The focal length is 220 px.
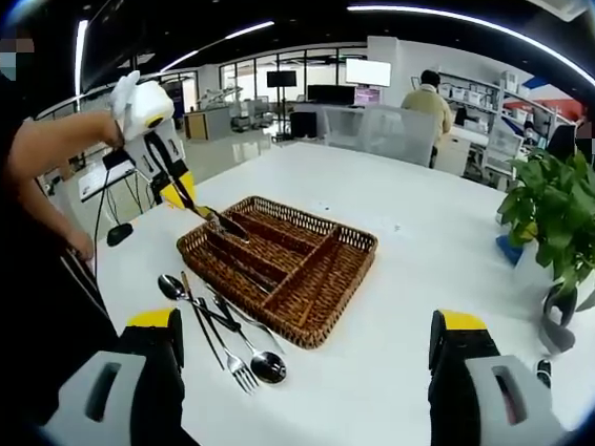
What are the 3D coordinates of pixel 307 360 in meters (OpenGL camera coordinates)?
(0.013, -0.203, -0.281)

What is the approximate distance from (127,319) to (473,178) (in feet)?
10.860

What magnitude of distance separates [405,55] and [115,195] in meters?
6.354

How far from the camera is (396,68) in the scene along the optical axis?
144.12 inches

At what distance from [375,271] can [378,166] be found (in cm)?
64.0

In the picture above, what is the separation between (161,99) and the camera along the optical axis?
197 mm

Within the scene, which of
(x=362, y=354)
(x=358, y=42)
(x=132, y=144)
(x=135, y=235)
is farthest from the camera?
(x=358, y=42)

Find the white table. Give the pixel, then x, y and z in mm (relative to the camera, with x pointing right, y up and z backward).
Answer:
[417, 232], at (314, -27, -521)

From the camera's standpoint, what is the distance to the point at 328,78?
189.29 inches

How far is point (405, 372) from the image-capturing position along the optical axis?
0.249 metres

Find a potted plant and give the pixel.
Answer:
(559, 207)

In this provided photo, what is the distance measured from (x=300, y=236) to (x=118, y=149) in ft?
1.351

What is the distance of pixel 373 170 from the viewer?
87.5 cm

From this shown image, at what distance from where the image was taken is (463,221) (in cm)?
54.9

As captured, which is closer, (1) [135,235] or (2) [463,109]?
(1) [135,235]

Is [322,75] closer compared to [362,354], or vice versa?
[362,354]

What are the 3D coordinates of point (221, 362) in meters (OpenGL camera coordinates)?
(-0.114, -0.208, -0.268)

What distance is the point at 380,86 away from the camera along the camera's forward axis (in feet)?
8.473

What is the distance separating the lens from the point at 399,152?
1095mm
